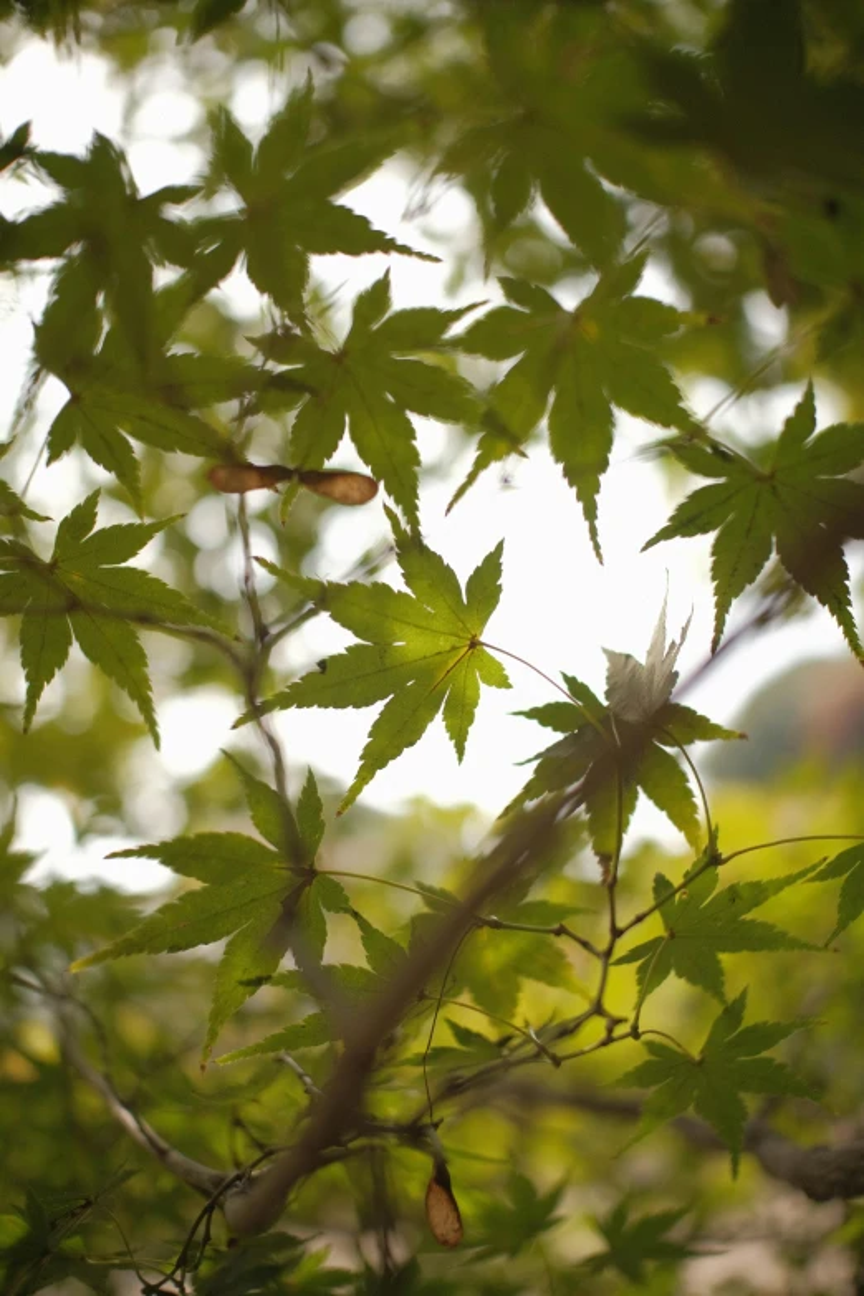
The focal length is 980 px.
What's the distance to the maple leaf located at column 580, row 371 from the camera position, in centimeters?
Roughly 20.0 cm
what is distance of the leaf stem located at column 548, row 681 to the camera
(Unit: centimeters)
Roughly 17.7 cm
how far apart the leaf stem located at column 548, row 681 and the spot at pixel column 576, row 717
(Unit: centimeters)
Roughly 0.9 cm
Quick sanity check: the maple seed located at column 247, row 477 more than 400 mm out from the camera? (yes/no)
No
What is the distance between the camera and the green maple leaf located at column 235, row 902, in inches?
Roughly 6.7 in
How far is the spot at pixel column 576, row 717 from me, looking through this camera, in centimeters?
Roughly 17.9 cm
